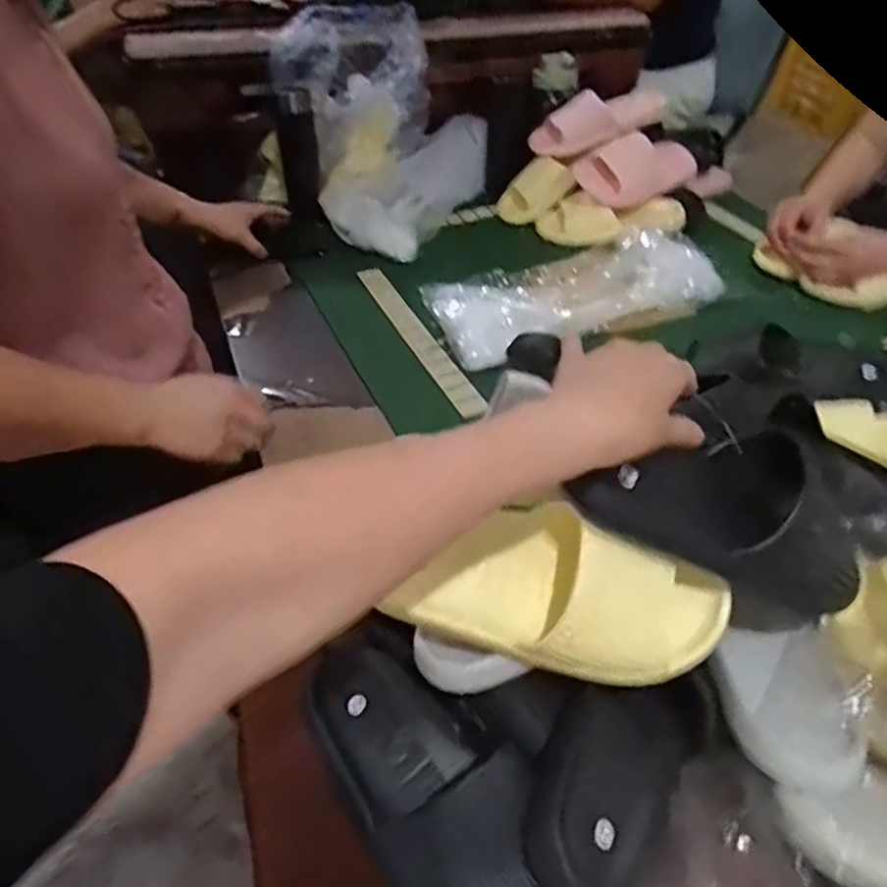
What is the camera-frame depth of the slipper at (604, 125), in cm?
124.0
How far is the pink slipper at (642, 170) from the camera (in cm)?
122.8
